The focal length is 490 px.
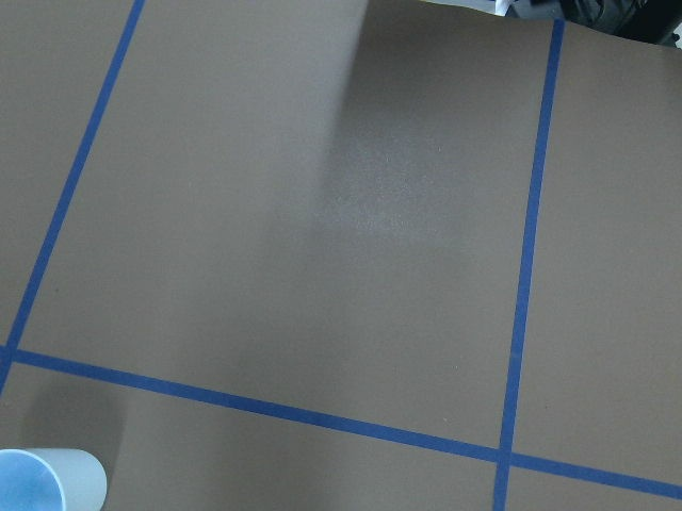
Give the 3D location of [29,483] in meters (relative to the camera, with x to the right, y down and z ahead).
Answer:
(-0.233, 0.172, 0.365)

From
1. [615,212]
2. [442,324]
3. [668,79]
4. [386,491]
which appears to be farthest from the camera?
[668,79]

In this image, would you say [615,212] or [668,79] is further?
[668,79]

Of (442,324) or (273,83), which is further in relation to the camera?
(273,83)

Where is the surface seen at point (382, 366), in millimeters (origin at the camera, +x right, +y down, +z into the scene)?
(33, 91, 397)

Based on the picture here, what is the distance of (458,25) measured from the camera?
0.48 metres

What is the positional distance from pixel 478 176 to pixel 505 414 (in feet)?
0.67

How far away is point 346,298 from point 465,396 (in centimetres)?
12.3

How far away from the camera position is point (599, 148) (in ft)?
1.47

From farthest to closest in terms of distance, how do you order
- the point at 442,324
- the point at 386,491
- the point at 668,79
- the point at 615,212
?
1. the point at 668,79
2. the point at 615,212
3. the point at 442,324
4. the point at 386,491

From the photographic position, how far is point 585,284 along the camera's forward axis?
41.7 centimetres

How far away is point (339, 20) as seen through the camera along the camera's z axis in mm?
478

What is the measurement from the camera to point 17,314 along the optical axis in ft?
1.32

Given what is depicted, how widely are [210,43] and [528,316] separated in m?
0.38

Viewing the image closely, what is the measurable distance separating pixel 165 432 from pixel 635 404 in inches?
14.71

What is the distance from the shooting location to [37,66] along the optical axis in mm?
460

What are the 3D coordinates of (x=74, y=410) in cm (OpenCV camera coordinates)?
(-21.0, 12.3, 38.5)

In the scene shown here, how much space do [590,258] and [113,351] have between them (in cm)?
40.6

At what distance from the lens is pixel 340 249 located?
0.42m

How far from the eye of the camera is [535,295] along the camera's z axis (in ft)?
1.36

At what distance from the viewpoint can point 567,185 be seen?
439mm

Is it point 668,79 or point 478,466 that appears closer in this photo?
point 478,466

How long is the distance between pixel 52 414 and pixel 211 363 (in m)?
0.13
